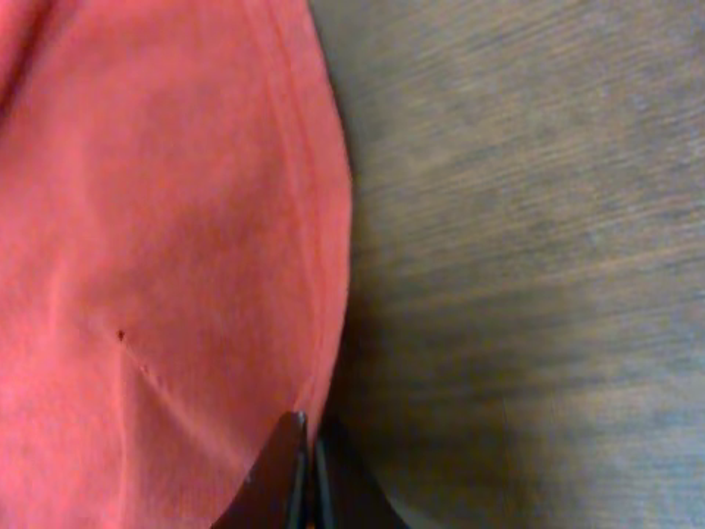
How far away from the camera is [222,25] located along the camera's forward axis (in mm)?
117

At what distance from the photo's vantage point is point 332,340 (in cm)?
10.4

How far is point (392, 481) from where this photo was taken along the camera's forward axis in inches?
3.86

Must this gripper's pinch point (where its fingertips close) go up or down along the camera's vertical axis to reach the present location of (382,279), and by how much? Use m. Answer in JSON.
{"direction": "up", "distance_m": 0.031}

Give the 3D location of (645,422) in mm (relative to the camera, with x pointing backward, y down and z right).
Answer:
(-83, 26, 48)

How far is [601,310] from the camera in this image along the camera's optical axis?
0.09m

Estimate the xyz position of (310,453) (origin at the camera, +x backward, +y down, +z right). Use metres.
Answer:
(-0.080, 0.032, -0.007)

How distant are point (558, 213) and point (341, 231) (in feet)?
0.14

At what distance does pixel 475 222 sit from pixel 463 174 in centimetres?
1.0

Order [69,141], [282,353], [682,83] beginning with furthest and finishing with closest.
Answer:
[69,141], [282,353], [682,83]

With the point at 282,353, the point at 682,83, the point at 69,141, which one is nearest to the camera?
the point at 682,83

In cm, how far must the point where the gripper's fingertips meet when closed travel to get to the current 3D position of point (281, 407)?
1.5

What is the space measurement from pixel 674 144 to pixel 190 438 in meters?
0.11

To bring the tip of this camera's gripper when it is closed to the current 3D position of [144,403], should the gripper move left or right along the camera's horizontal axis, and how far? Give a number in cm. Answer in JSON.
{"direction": "left", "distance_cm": 4.3}

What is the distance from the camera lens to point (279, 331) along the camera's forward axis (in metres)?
0.11

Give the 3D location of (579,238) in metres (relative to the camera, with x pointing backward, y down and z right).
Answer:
(-0.089, -0.005, 0.040)

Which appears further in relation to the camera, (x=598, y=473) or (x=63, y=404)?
(x=63, y=404)

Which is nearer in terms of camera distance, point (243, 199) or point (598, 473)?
point (598, 473)

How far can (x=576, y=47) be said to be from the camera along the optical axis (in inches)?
3.57

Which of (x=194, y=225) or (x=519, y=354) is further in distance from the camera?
(x=194, y=225)

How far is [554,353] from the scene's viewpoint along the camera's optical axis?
89mm

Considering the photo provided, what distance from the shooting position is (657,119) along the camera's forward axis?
0.280 feet

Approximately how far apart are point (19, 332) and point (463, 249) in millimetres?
128

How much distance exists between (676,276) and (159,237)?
0.354ft

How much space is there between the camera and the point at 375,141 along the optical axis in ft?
0.34

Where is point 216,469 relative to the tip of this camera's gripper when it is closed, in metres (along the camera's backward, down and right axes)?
(-0.014, 0.013, -0.023)

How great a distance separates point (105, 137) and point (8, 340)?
68 mm
